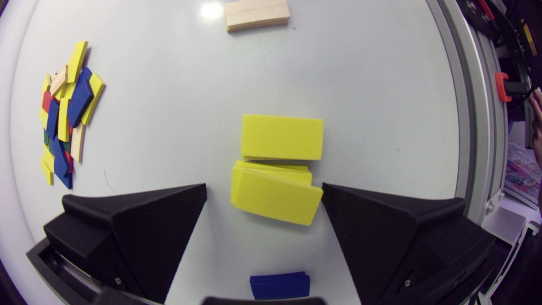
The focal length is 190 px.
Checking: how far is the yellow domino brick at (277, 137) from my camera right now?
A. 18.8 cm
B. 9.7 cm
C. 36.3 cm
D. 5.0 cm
B.
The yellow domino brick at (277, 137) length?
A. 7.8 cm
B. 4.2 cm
B.
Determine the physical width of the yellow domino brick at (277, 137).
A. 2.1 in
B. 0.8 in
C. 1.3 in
B.
